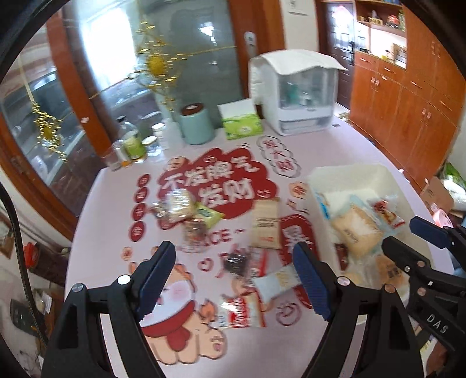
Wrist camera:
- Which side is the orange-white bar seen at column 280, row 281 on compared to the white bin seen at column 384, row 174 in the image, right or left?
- left
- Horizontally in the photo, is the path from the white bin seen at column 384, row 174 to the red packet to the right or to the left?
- left
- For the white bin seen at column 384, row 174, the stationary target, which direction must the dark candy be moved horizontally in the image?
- right
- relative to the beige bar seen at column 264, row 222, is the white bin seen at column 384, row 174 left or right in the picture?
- right
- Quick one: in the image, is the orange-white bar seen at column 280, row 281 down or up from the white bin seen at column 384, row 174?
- down
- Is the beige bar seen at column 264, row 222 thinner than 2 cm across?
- no
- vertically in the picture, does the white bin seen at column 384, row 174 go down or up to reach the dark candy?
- down
